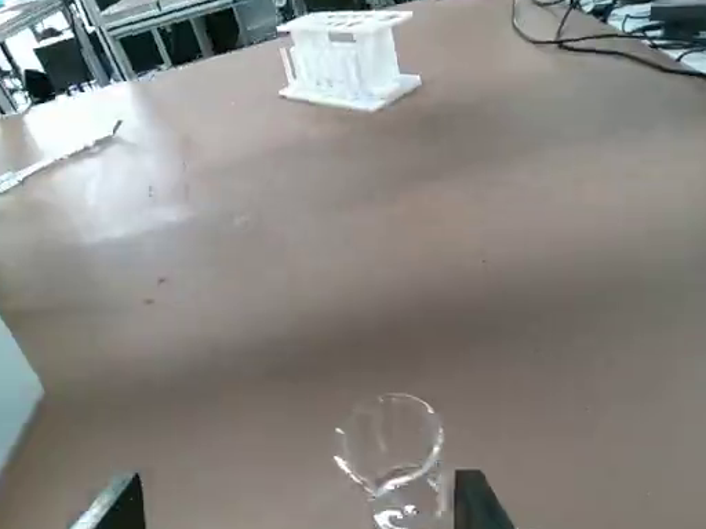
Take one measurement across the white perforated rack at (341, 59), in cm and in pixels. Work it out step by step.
Actual size ≈ 13.9 cm
Edges: (349, 11), (349, 106)
Size in pixels = 106 - 11 = 95 px
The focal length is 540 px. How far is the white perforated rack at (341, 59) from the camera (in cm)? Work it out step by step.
Depth = focal length × actual size / size in pixels = 540 × 13.9 / 95 = 79.0 cm
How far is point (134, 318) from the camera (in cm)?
46.5
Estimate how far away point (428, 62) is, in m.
0.815
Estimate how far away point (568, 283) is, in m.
0.376
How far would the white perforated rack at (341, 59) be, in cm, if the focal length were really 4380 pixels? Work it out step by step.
Depth = focal length × actual size / size in pixels = 4380 × 13.9 / 95 = 640.9 cm
